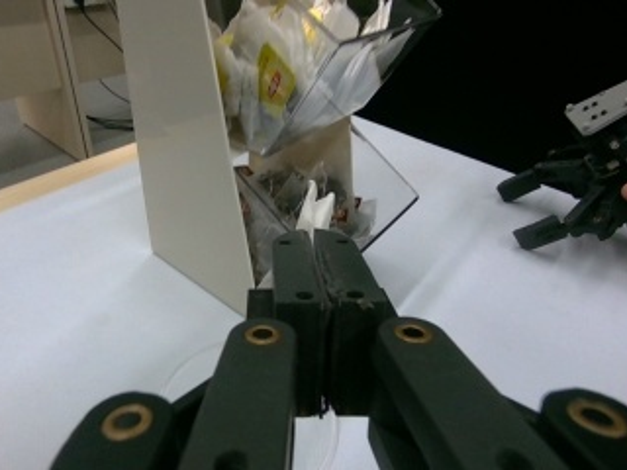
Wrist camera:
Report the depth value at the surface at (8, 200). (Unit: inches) The camera is 16.4 inches from the surface at (8, 200).
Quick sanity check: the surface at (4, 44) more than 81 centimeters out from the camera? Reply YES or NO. YES.
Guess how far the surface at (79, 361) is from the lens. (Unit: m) 0.264 meters, roughly.
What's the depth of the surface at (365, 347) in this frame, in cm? Roughly 8.1 centimeters.
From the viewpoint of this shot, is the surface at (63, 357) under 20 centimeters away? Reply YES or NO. NO.
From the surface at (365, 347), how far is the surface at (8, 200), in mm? It's about 474 millimeters.
